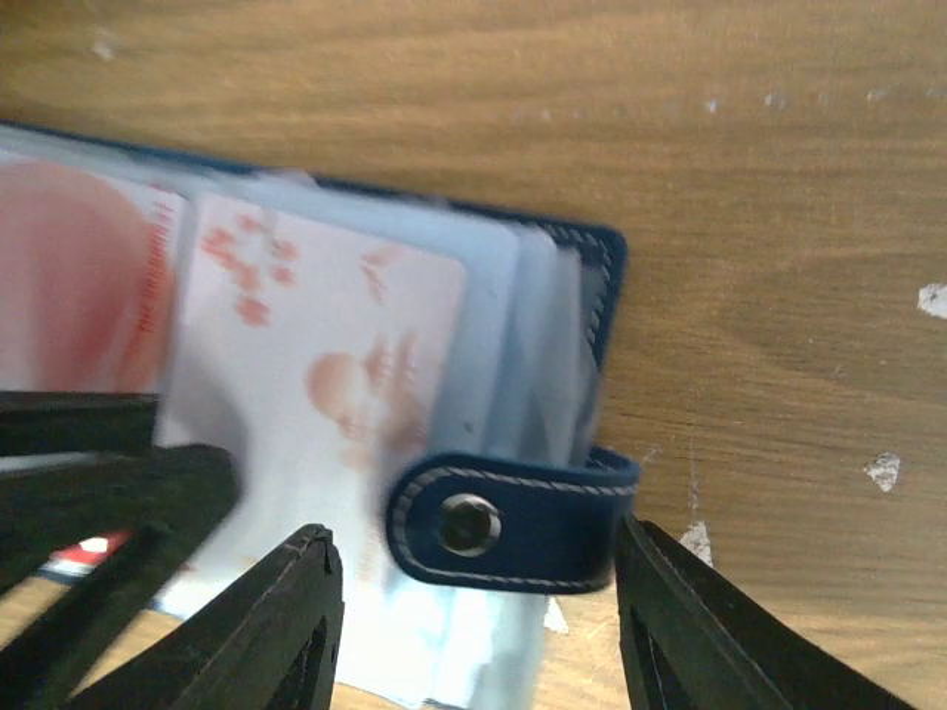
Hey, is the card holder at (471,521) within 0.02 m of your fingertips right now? Yes.
